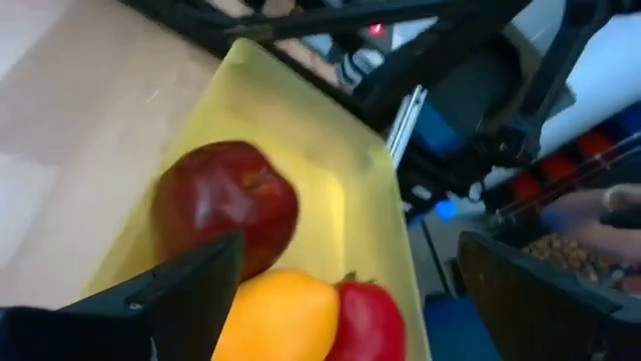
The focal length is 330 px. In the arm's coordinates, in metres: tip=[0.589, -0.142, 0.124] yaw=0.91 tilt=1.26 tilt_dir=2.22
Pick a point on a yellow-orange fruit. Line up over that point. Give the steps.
Yellow-orange fruit: pixel (285, 316)
Where the gripper would land: (253, 312)
Offset right in the picture ≈ 0.014 m
Offset up in the picture ≈ 0.001 m
Picture right, in the arm's axes = (cos(yaw), sin(yaw)) = (cos(0.91), sin(0.91)) = (0.614, 0.790)
Picture up, in the arm's axes = (-sin(yaw), cos(yaw)) = (-0.790, 0.614)
Move = offset right × picture right + offset up × picture up = 0.014 × (0.614, 0.790) + 0.001 × (-0.790, 0.614) = (0.008, 0.012) m
New position = tip + move = (0.589, -0.142) + (0.008, 0.012) = (0.597, -0.130) m
Length of the move = √(0.008² + 0.012²) = 0.014 m
Lined up before the move (within 0.02 m)? 0.014 < 0.02, so yes
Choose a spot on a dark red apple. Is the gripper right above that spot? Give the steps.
Dark red apple: pixel (225, 205)
Where the gripper would land: (253, 312)
Offset right in the picture ≈ -0.031 m
Offset up in the picture ≈ 0.035 m
Picture right, in the arm's axes = (cos(yaw), sin(yaw)) = (cos(0.91), sin(0.91)) = (0.614, 0.790)
Picture up, in the arm's axes = (-sin(yaw), cos(yaw)) = (-0.790, 0.614)
Move = offset right × picture right + offset up × picture up = -0.031 × (0.614, 0.790) + 0.035 × (-0.790, 0.614) = (-0.047, -0.003) m
New position = tip + move = (0.589, -0.142) + (-0.047, -0.003) = (0.542, -0.145) m
Length of the move = √((-0.047)² + (-0.003)²) = 0.047 m
Lined up (within 0.02 m)? 0.047 ≥ 0.02, so no
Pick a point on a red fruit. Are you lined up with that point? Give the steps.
Red fruit: pixel (370, 321)
Where the gripper would land: (253, 312)
Offset right in the picture ≈ 0.067 m
Offset up in the picture ≈ 0.012 m, after correcting for the viewing angle (in raw pixels, the point is below the landing spot)
Picture right, in the arm's axes = (cos(yaw), sin(yaw)) = (cos(0.91), sin(0.91)) = (0.614, 0.790)
Picture up, in the arm's axes = (-sin(yaw), cos(yaw)) = (-0.790, 0.614)
Move = offset right × picture right + offset up × picture up = 0.067 × (0.614, 0.790) + 0.012 × (-0.790, 0.614) = (0.032, 0.060) m
New position = tip + move = (0.589, -0.142) + (0.032, 0.060) = (0.621, -0.082) m
Length of the move = √(0.032² + 0.060²) = 0.068 m
Lined up (within 0.02 m)? 0.068 ≥ 0.02, so no
